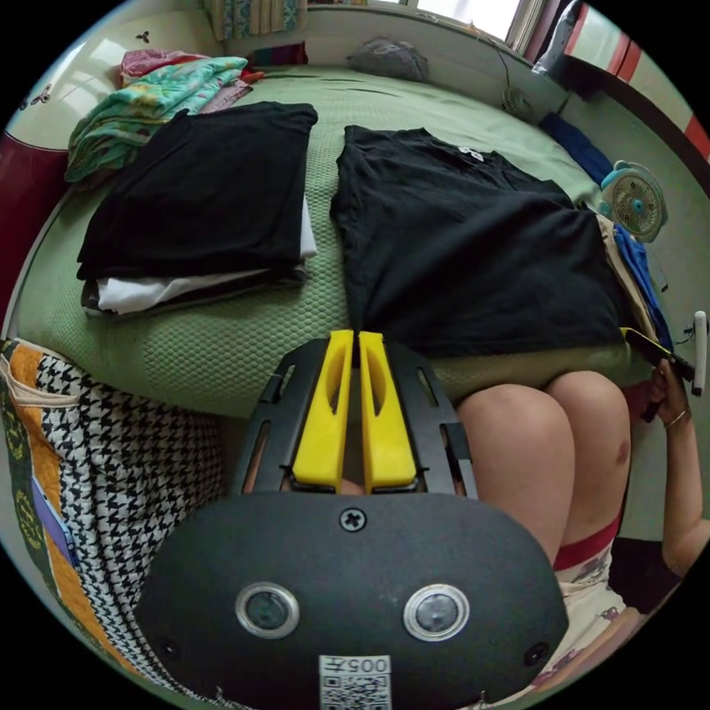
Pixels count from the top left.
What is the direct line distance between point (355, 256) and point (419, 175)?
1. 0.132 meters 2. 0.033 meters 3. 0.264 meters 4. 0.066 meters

3. 0.264 meters

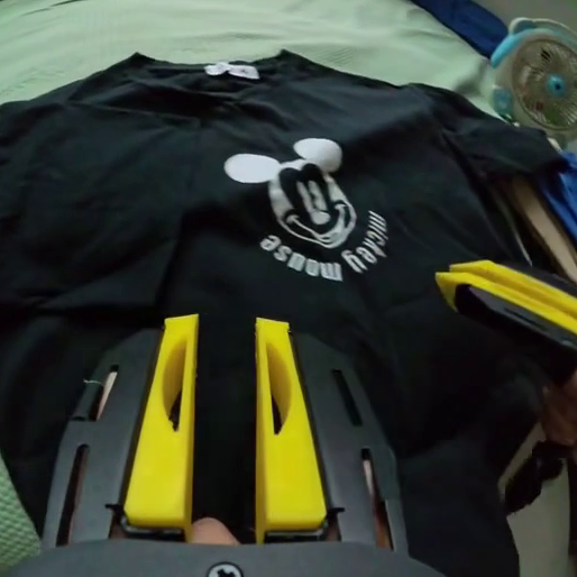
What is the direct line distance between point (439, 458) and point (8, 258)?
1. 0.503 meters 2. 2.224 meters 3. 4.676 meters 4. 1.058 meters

1. 0.503 meters

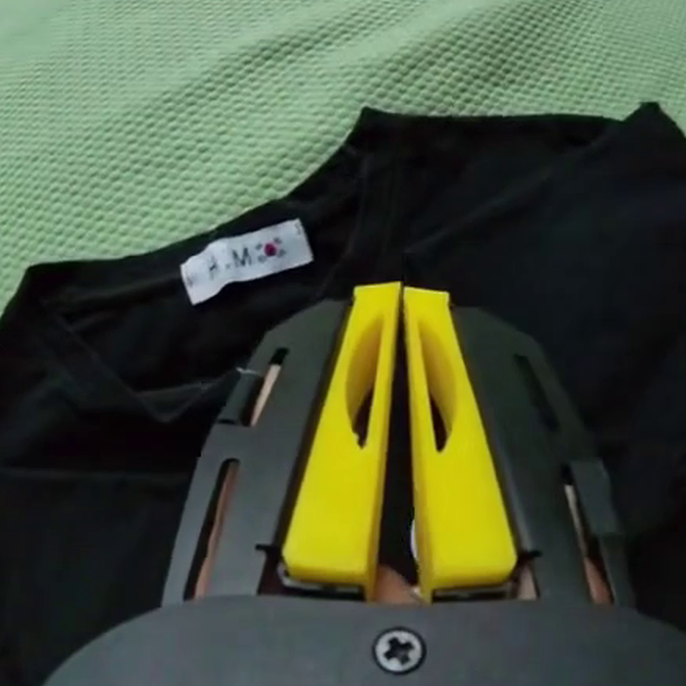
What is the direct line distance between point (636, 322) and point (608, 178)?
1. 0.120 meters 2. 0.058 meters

1. 0.120 meters

